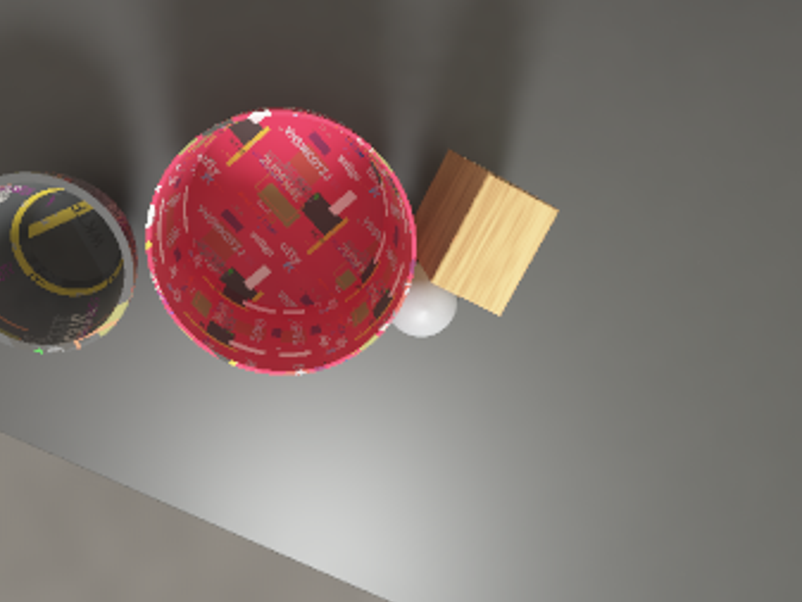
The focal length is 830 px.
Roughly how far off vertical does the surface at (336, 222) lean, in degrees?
90
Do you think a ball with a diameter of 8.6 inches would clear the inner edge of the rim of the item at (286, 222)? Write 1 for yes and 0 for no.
0
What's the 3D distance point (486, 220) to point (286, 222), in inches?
5.5
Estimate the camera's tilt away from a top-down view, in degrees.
17
